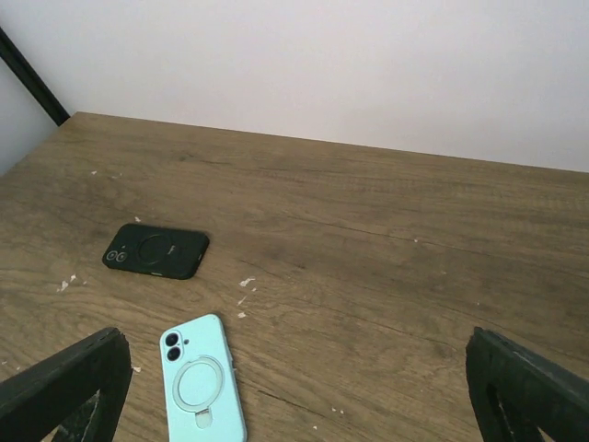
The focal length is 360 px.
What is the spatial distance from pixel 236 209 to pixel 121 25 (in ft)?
1.195

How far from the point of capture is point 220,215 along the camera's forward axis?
551mm

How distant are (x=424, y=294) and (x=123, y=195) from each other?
0.508 m

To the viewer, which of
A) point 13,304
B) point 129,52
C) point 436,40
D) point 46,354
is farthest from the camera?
point 129,52

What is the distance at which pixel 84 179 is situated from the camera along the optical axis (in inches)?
26.46

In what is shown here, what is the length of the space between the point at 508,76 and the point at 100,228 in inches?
24.39

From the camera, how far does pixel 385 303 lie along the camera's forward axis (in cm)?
41.8

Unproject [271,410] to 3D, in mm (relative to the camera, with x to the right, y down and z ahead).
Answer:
(-21, 195, 368)

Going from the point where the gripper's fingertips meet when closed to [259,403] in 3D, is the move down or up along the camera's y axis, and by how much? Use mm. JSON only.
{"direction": "down", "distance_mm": 157}

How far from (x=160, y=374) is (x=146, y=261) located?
0.532ft

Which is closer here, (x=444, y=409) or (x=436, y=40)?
(x=444, y=409)

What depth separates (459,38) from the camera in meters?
0.414

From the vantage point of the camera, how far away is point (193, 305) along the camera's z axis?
46.2cm

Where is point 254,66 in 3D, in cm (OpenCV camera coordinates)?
(-5.9, -23.9, 55.4)

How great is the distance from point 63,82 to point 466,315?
889 mm

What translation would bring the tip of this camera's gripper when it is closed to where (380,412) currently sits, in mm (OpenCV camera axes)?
(84, 153, 254)

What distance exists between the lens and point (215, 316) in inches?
17.09

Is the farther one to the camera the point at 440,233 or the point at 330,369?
the point at 440,233

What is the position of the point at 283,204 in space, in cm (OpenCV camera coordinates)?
(-1.3, -2.4, 54.2)

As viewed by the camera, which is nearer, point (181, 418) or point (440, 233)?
point (181, 418)

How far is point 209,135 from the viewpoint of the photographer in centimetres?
68.6

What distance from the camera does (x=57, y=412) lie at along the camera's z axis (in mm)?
68

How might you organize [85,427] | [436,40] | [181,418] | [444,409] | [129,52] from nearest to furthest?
[85,427]
[444,409]
[181,418]
[436,40]
[129,52]

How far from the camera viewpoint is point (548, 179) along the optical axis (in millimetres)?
486

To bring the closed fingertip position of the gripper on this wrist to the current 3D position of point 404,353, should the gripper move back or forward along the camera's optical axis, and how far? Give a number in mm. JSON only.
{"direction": "forward", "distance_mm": 284}

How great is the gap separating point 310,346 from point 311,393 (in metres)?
0.049

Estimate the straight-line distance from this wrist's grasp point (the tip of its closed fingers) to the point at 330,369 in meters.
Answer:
0.316
